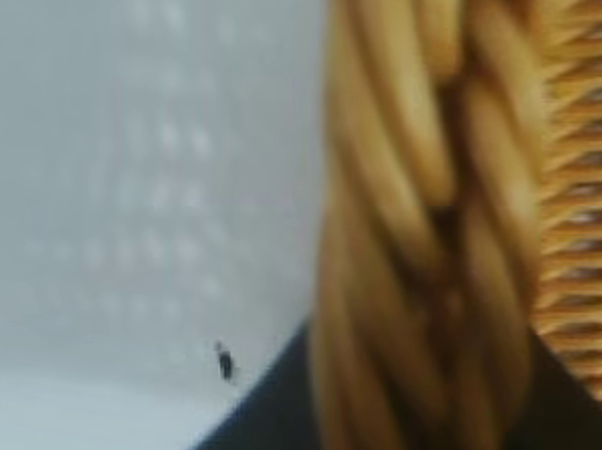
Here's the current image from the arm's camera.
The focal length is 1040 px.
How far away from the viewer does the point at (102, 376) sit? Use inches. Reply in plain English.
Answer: The point at (102, 376) appears at a camera distance of 7.8 in.
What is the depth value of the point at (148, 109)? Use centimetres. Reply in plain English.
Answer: From the lens, the point at (148, 109) is about 17.6 cm away.
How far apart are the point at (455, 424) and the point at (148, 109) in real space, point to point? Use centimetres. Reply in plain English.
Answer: Measured point to point, the point at (455, 424) and the point at (148, 109) are 10.2 cm apart.
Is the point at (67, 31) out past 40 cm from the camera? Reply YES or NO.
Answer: NO
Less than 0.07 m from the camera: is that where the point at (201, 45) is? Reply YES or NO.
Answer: NO
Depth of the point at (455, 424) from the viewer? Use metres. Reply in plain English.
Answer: The point at (455, 424) appears at a camera distance of 0.088 m.
